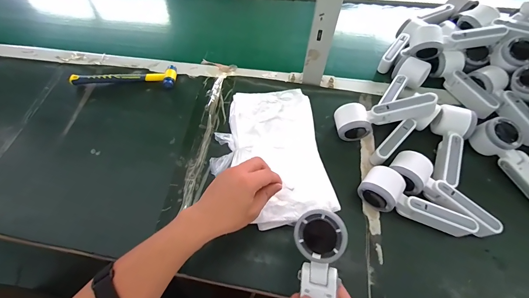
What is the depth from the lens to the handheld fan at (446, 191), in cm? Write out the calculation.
Edge pixels: (398, 153), (492, 235)
Physical span across the line of sight ≈ 20.4 cm
Span in pixels = √((492 − 398)² + (235 − 153)²) = 125 px
Focal length ≈ 280 px
Distance from the camera = focal length × physical span ÷ span in pixels = 280 × 20.4 ÷ 125 = 45.7 cm
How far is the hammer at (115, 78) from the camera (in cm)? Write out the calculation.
Edge pixels: (71, 84), (177, 74)
Physical span across the line of sight ≈ 25.0 cm
Span in pixels = √((177 − 71)² + (84 − 74)²) = 106 px
Distance from the camera = focal length × physical span ÷ span in pixels = 280 × 25.0 ÷ 106 = 66.0 cm
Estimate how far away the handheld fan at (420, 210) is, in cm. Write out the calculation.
Edge pixels: (370, 170), (473, 233)
Physical span across the line of sight ≈ 19.4 cm
Span in pixels = √((473 − 370)² + (233 − 170)²) = 121 px
Distance from the camera = focal length × physical span ÷ span in pixels = 280 × 19.4 ÷ 121 = 44.9 cm
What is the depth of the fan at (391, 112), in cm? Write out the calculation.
Edge pixels: (336, 127), (437, 96)
Physical span across the line of sight ≈ 19.7 cm
Span in pixels = √((437 − 336)² + (127 − 96)²) = 106 px
Distance from the camera = focal length × physical span ÷ span in pixels = 280 × 19.7 ÷ 106 = 52.0 cm
